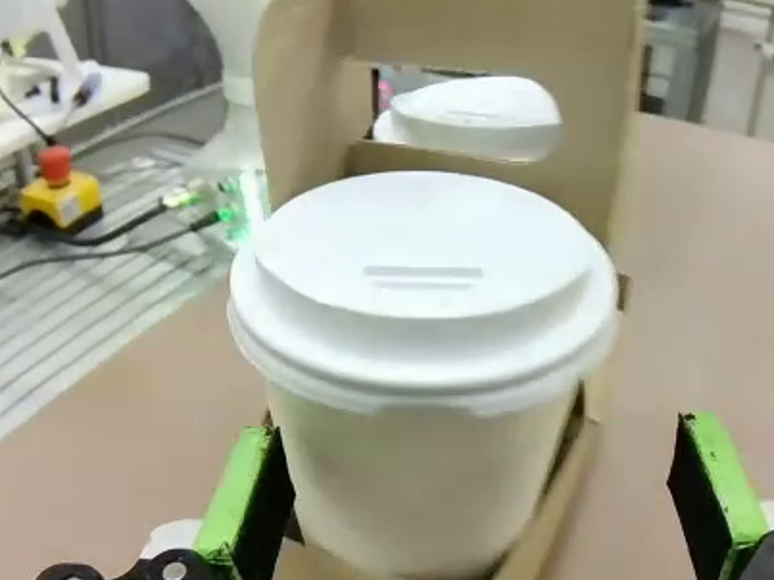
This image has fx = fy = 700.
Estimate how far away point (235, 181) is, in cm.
70.8
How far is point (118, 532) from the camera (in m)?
0.273
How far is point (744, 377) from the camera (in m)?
0.376
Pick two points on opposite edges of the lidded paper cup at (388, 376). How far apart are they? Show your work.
Physical span ≈ 10.5 cm
Edge pixels: (314, 538), (480, 177)
Span in the image = √((480 - 314)² + (538 - 177)²) = 397 px
